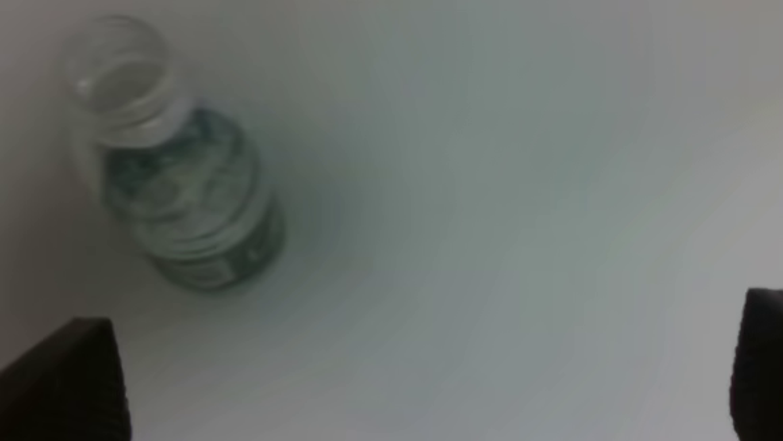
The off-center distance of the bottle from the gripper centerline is 8 cm left.
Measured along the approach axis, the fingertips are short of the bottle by 14 cm.
